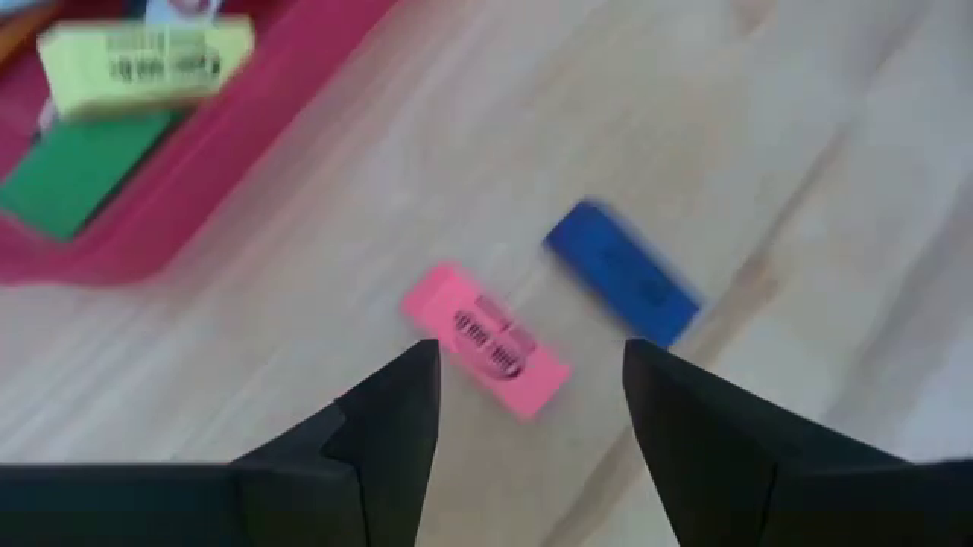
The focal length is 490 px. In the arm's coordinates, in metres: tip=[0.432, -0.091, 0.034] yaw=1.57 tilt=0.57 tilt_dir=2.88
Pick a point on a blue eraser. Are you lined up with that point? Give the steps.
Blue eraser: at (622, 274)
Where the gripper would land: (508, 366)
Gap right in the image ≈ 0.034 m
Gap up in the image ≈ 0.027 m
Image right, in the arm's axes = (cos(yaw), sin(yaw)) = (cos(1.57), sin(1.57)) = (0.001, 1.000)
Image up, in the arm's axes = (-sin(yaw), cos(yaw)) = (-1.000, 0.001)
Move = gap right × image right + gap up × image up = 0.034 × (0.001, 1.000) + 0.027 × (-1.000, 0.001) = (-0.027, 0.034) m
New position = tip + move = (0.432, -0.091) + (-0.027, 0.034) = (0.405, -0.057) m
Length of the move = √((-0.027)² + 0.034²) = 0.043 m
Lined up (within 0.02 m)? 0.043 ≥ 0.02, so no
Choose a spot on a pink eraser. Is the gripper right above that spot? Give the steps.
Pink eraser: at (485, 341)
Where the gripper would land: (508, 366)
Gap right in the image ≈ -0.007 m
Gap up in the image ≈ 0.007 m
Image right, in the arm's axes = (cos(yaw), sin(yaw)) = (cos(1.57), sin(1.57)) = (0.001, 1.000)
Image up, in the arm's axes = (-sin(yaw), cos(yaw)) = (-1.000, 0.001)
Move = gap right × image right + gap up × image up = -0.007 × (0.001, 1.000) + 0.007 × (-1.000, 0.001) = (-0.007, -0.007) m
New position = tip + move = (0.432, -0.091) + (-0.007, -0.007) = (0.425, -0.098) m
Length of the move = √((-0.007)² + (-0.007)²) = 0.010 m
Lined up (within 0.02 m)? 0.010 < 0.02, so yes
